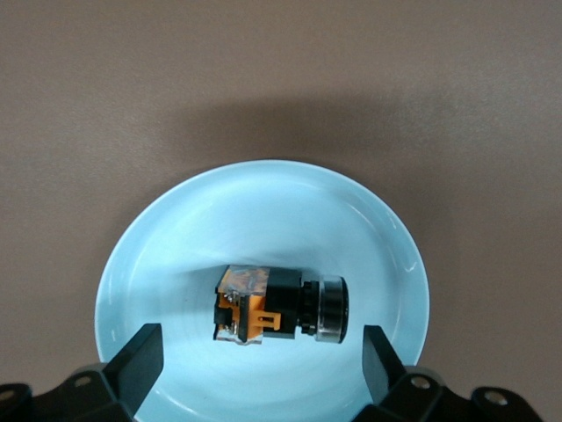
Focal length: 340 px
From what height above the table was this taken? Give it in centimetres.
The camera is at 18.9 centimeters.
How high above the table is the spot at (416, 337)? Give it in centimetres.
It's 1.6 centimeters up.
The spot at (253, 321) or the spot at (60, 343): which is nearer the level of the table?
The spot at (60, 343) is lower.
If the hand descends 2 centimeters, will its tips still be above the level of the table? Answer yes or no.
Yes.
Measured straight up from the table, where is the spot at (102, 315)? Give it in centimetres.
Its height is 1.8 centimeters.
